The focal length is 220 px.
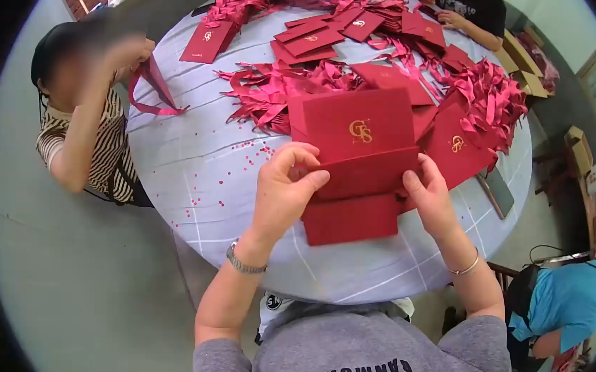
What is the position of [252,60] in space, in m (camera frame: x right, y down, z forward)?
(-0.119, -0.315, 0.468)

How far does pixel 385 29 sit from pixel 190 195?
2.181 feet

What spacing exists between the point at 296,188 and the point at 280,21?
59.3cm

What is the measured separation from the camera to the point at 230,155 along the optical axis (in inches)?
15.29

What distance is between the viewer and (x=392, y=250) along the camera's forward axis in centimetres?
32.4

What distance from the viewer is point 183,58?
0.496 meters

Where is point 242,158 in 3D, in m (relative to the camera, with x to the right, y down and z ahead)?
(-0.101, -0.050, 0.385)

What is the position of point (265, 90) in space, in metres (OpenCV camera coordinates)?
(-0.073, -0.204, 0.430)

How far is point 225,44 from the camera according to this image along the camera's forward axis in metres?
0.479

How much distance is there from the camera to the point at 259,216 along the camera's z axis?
23.9 cm

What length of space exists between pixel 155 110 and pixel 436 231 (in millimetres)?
634

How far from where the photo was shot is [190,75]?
0.466 m

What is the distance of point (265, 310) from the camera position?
0.453 meters

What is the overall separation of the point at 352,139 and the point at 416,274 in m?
0.254

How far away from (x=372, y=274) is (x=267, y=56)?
0.535 m

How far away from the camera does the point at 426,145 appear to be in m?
0.370

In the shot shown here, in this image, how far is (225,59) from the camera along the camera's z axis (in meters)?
0.478

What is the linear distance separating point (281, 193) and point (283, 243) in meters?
0.134
